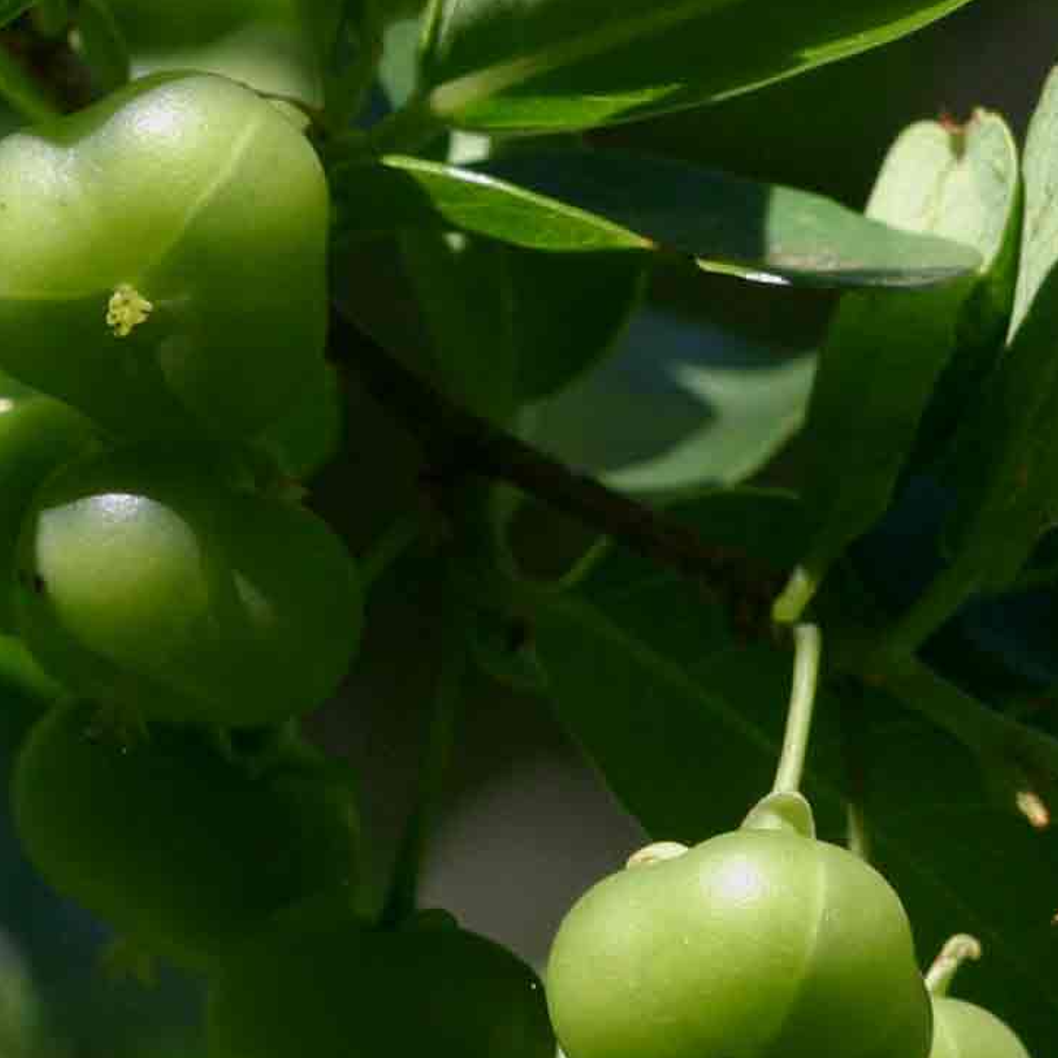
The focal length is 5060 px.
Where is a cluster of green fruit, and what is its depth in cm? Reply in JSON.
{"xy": [114, 540], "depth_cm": 18.4}
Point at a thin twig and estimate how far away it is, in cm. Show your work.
Position in the image: (555, 480)
Endpoints: (328, 343), (771, 606)
Size in the image = sqrt((771 - 328)^2 + (606 - 343)^2) = 515 px
True size: about 2.1 cm
Distance from the camera = focal length * true size / size in the image = 5060 * 2.1 / 515 = 20.6 cm
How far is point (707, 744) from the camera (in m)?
0.205
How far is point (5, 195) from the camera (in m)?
0.183
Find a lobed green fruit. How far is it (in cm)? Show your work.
Position in the image: (742, 989)
Endpoints: (548, 966), (929, 1016)
Size in the image = sqrt((929 - 548)^2 + (1016 - 966)^2) = 384 px
True size: about 1.4 cm
Distance from the camera = focal length * true size / size in the image = 5060 * 1.4 / 384 = 18.4 cm
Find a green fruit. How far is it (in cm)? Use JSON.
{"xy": [154, 261], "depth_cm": 18.0}
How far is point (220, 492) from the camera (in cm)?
18.7
